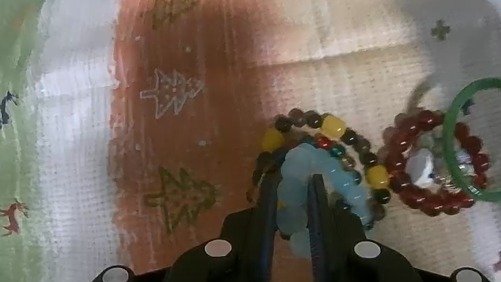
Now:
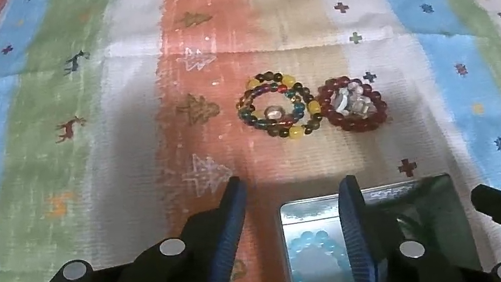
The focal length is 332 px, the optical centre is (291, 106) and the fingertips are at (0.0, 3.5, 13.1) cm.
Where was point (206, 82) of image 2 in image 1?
[189, 141]
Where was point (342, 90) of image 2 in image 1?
[424, 140]
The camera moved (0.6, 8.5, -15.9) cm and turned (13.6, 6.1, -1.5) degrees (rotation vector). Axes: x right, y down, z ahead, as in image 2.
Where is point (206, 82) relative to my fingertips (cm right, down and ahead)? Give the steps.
Same point in image 1: (189, 141)
Lens distortion: small
Corrected for the turn = (189, 141) rotated by (-13.6, -6.1, 1.5) degrees = (140, 224)
Parallax in y = 224 - 82 = 142 px
Pixels from centre = 224 - 106 = 118 px
Depth = (focal length * move down - pixels from centre * move ahead) / parallax = (332 * 8.5 - 118 * (-15.9)) / 142 = (2822 - (-1876.2)) / 142 = 4698.2 / 142 = 33.1 cm
Right of the camera ~ -8.7 cm
Down from the camera ~ -2.4 cm
Offset = (right, down, depth) - fingertips = (-8.7, -2.4, 33.1) - (0.0, 3.5, 13.1) = (-8.7, -5.9, 20.0) cm
Would the fingertips close on that exact spot? no
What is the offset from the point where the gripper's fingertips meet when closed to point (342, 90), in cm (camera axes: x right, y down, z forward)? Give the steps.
Same point in image 1: (424, 140)
Lens distortion: small
Corrected for the turn = (424, 140) rotated by (-13.6, -6.1, 1.5) degrees = (388, 224)
Parallax in y = 224 - 90 = 134 px
Pixels from centre = 224 - 106 = 118 px
Depth = (focal length * move down - pixels from centre * move ahead) / parallax = (332 * 8.5 - 118 * (-15.9)) / 134 = (2822 - (-1876.2)) / 134 = 4698.2 / 134 = 35.1 cm
Right of the camera = (x - centre x) * depth / focal length = (342 - 291) * 35.1 / 332 = 5.4 cm
Down from the camera = (y - centre y) * depth / focal length = (90 - 106) * 35.1 / 332 = -1.7 cm
Offset = (right, down, depth) - fingertips = (5.4, -1.7, 35.1) - (0.0, 3.5, 13.1) = (5.4, -5.2, 22.0) cm
Would the fingertips close on that exact spot? no
